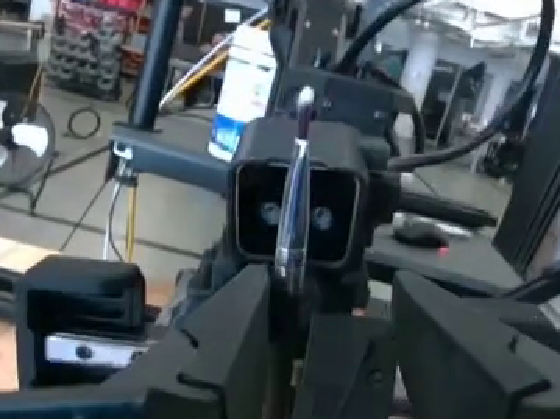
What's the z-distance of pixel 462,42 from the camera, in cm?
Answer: 417 centimetres.
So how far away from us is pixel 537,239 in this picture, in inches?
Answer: 148 inches.
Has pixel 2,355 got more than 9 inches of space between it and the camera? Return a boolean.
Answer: True
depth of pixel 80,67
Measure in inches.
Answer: 181 inches.
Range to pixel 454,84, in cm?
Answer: 426 centimetres.
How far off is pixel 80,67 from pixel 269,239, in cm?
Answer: 496 centimetres.
